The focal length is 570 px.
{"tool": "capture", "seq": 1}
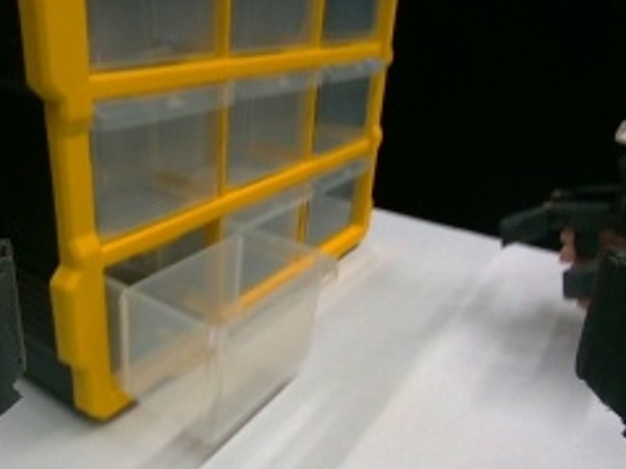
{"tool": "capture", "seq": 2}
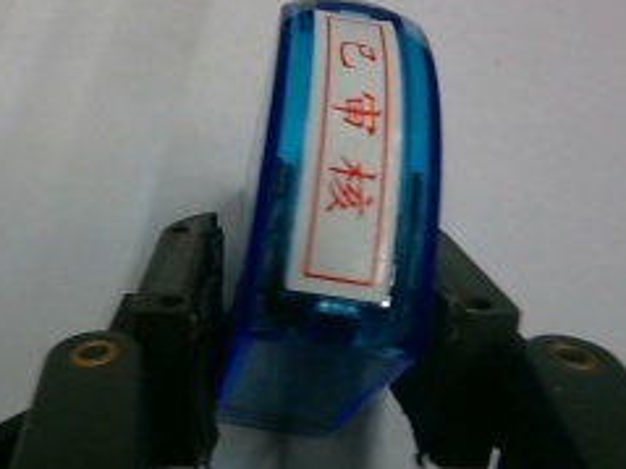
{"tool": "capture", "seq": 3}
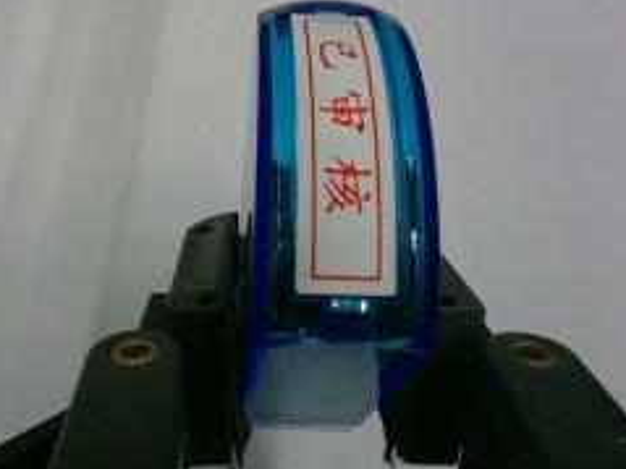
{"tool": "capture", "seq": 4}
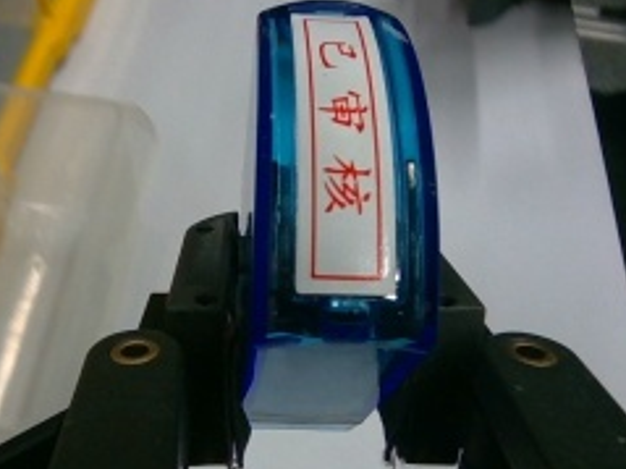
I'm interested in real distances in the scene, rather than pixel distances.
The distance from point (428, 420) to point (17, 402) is 8.8 inches.
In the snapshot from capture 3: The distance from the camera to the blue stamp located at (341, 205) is 2.3 inches.
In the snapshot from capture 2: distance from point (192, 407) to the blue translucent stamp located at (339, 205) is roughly 1.3 inches
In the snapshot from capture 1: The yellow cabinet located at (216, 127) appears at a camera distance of 15.0 inches.
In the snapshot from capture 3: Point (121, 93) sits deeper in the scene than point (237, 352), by 4.0 inches.
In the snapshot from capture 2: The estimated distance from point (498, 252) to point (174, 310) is 3.4 inches.
